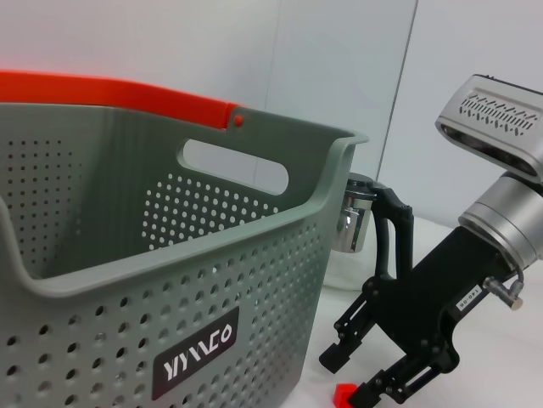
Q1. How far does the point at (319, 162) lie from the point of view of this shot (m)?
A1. 0.382 meters.

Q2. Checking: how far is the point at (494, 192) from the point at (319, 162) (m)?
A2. 0.120 meters.

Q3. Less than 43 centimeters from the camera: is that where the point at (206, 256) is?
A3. Yes.

